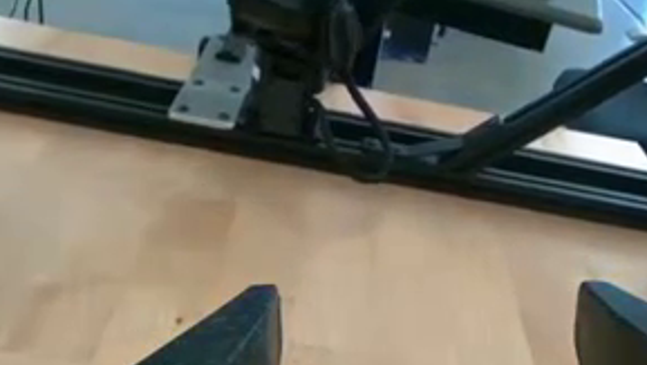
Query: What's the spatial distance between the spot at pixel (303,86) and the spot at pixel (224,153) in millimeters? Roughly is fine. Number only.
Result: 78
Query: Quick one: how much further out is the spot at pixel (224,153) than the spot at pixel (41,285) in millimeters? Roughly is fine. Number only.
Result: 156
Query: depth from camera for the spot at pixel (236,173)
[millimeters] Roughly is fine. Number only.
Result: 532
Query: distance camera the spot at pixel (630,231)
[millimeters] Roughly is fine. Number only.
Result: 561
